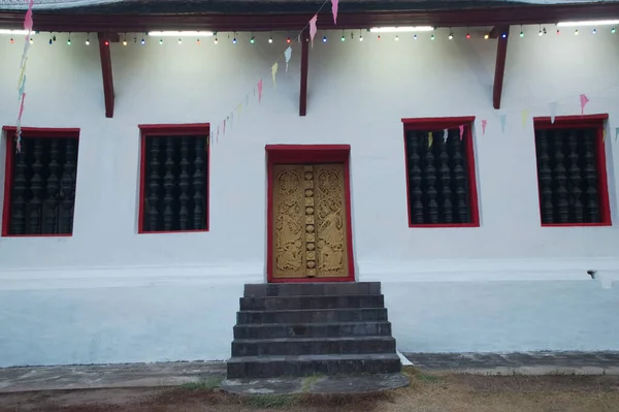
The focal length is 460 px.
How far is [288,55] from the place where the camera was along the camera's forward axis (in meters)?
5.68

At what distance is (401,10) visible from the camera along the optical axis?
568 centimetres

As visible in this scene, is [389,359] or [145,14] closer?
[389,359]

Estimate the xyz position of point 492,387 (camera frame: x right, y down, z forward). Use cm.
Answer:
(165, 164, 411)

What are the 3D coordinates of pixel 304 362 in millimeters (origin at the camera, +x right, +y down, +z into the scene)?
(-47, 1572, 4566)

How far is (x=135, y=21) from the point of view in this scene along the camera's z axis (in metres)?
5.69

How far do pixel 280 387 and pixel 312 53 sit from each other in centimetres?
442

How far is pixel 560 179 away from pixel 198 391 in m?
5.40

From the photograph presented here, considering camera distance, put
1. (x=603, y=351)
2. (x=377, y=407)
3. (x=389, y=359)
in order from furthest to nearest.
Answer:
(x=603, y=351), (x=389, y=359), (x=377, y=407)

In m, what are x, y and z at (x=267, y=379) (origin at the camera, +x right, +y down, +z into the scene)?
(-0.41, 1.70, 4.48)

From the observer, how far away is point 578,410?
11.5 ft

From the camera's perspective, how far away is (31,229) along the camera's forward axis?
6.16 metres

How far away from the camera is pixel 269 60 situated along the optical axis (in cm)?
641

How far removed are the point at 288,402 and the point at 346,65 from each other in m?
4.53

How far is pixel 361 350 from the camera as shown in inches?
191

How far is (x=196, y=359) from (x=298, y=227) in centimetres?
220

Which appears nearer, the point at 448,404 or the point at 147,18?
the point at 448,404

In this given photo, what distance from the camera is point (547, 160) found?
250 inches

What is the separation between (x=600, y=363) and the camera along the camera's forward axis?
5004mm

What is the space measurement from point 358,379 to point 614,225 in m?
4.24

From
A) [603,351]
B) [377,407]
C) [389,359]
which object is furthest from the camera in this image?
[603,351]

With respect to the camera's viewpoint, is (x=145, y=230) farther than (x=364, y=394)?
Yes

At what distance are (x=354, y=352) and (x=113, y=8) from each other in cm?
564
